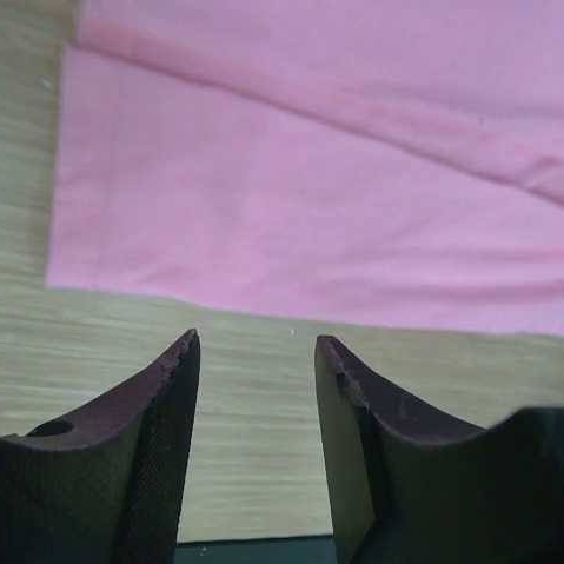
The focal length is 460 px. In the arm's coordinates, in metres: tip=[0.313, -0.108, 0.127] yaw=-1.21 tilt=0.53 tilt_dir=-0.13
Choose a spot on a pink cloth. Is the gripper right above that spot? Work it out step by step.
Pink cloth: pixel (412, 164)
Where the gripper would land: (208, 240)
Error right in the image ≈ 0.115 m
Error up in the image ≈ 0.036 m
Image right, in the arm's axes = (cos(yaw), sin(yaw)) = (cos(-1.21), sin(-1.21)) = (0.353, -0.936)
Image up, in the arm's axes = (-sin(yaw), cos(yaw)) = (0.936, 0.353)
Move = error right × image right + error up × image up = 0.115 × (0.353, -0.936) + 0.036 × (0.936, 0.353) = (0.074, -0.095) m
Target = tip + move = (0.313, -0.108) + (0.074, -0.095) = (0.387, -0.203) m
Length of the move = √(0.074² + (-0.095)²) = 0.120 m
Lined up (within 0.02 m)? 0.120 ≥ 0.02, so no
